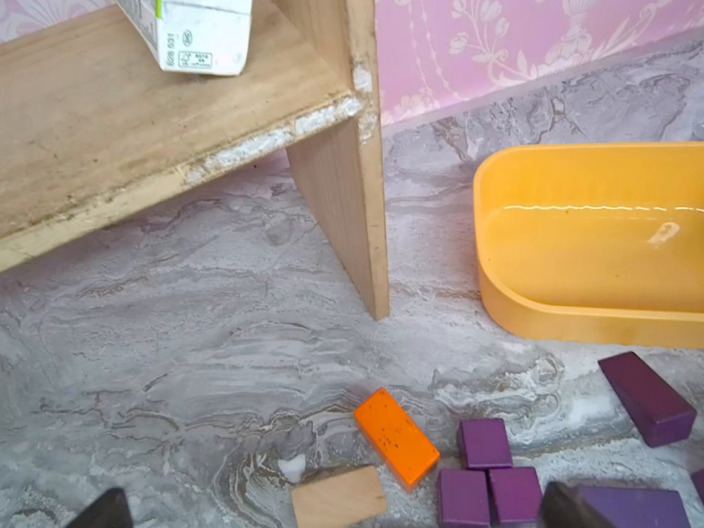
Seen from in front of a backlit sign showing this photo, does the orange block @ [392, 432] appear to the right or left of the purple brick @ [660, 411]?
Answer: left
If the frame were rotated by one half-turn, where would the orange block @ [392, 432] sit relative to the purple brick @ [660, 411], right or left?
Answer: right
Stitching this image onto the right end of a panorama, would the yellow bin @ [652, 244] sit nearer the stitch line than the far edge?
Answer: no
